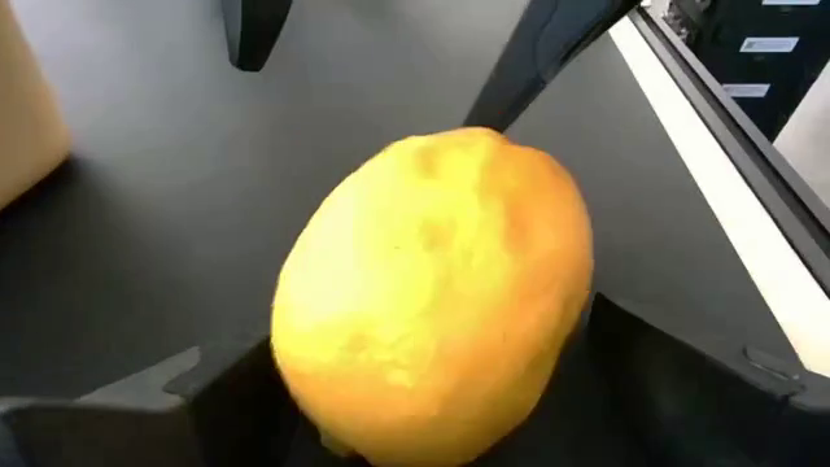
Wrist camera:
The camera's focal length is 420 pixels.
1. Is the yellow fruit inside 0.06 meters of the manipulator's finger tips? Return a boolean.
true
